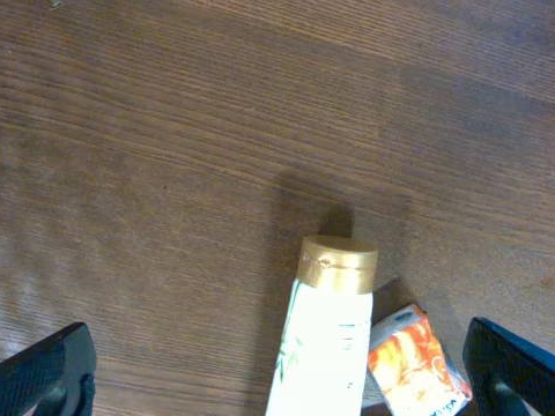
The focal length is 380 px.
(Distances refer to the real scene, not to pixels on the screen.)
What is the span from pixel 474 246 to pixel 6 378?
0.906ft

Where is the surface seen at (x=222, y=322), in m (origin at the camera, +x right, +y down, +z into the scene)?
(-0.038, 0.081, 0.264)

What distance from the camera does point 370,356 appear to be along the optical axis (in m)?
0.245

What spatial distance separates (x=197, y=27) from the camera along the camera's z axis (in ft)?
0.806

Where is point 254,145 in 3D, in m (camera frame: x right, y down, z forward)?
(-0.015, -0.042, 0.254)

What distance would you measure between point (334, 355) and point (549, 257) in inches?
7.11

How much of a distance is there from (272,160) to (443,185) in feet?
0.399

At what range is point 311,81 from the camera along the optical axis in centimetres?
25.2

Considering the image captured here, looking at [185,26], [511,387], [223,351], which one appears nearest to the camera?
[511,387]

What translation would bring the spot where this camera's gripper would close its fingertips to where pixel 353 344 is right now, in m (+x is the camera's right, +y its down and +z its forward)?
(0.045, 0.047, 0.126)

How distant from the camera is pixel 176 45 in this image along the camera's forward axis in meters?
0.246

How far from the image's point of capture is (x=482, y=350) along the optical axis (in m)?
0.087

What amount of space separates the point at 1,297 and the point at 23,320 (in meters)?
0.021

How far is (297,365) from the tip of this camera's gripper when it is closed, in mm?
144

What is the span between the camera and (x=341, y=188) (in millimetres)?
259

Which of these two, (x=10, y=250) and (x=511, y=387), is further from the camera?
(x=10, y=250)

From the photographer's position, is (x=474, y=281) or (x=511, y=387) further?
(x=474, y=281)

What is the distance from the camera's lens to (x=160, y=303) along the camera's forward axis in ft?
0.854

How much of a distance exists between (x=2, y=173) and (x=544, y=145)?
37.2 centimetres

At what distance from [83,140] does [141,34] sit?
0.079 m

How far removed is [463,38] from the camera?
0.254 metres

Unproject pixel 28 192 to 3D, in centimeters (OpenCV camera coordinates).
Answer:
(-16.5, -1.0, 25.0)

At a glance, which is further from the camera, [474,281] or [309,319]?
[474,281]

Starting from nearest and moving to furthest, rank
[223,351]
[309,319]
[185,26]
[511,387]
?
[511,387] → [309,319] → [185,26] → [223,351]

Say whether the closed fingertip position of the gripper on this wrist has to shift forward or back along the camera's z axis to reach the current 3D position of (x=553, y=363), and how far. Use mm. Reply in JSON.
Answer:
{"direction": "back", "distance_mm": 24}

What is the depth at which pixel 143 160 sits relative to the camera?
0.825 ft

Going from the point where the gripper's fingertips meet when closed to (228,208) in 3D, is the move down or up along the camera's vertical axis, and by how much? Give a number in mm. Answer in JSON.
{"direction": "up", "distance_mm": 33}
